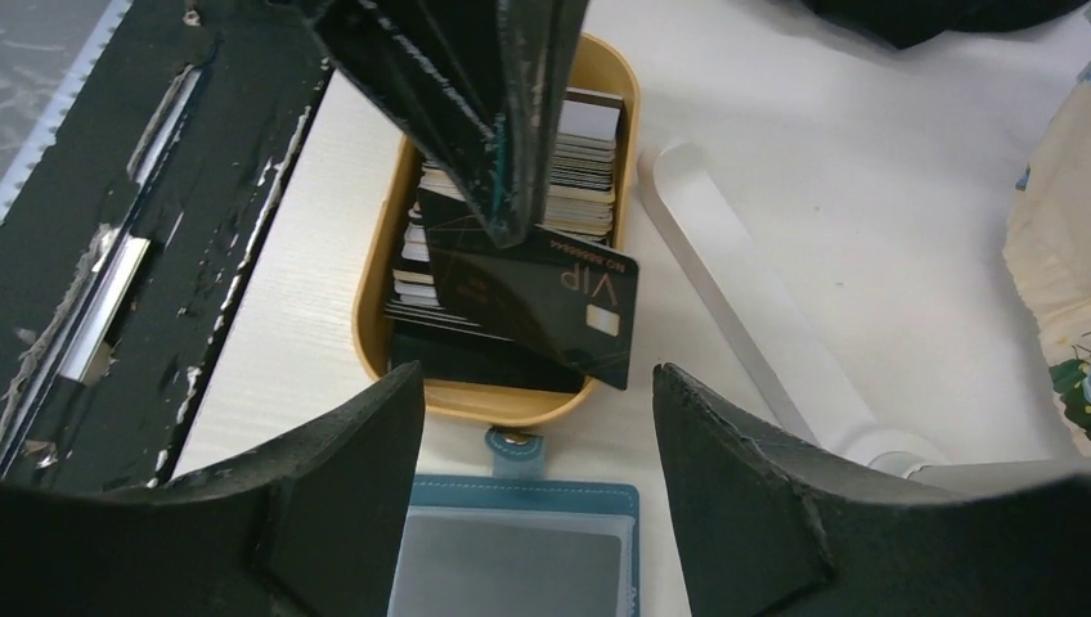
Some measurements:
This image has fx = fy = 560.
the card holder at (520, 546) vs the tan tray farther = The tan tray
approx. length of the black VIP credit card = 80 mm
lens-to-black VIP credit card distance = 186 mm
